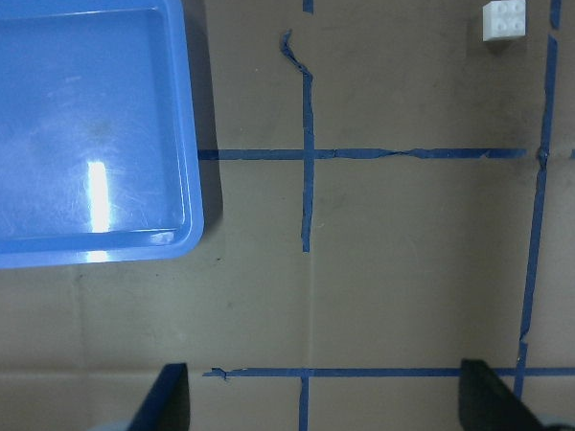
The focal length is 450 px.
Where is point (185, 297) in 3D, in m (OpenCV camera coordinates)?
(-0.109, 0.087, 0.477)

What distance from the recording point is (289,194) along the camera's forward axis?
454mm

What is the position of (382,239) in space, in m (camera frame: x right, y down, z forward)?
(0.099, 0.025, 0.464)

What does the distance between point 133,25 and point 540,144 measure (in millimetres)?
417

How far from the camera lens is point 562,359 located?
489 millimetres

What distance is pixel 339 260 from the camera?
0.468 m

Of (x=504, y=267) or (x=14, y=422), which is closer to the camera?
(x=504, y=267)

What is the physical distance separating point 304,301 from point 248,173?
148 mm

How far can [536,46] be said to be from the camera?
1.400 feet

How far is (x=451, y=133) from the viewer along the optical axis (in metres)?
0.443

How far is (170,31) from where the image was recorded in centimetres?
39.8

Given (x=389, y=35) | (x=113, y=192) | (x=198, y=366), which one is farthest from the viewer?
(x=198, y=366)

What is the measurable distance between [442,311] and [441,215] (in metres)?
0.105

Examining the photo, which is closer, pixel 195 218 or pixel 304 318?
pixel 195 218

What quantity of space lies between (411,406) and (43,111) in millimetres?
499

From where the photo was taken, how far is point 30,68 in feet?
1.419

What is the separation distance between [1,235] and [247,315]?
0.271 m

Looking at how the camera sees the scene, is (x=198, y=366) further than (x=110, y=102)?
Yes

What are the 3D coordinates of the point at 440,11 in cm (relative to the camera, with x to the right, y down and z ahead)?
(14.5, -19.5, 42.1)

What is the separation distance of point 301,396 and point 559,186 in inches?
13.90

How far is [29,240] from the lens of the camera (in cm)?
46.3

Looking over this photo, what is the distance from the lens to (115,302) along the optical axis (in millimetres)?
480

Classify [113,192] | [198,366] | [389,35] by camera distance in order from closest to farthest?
[389,35] → [113,192] → [198,366]
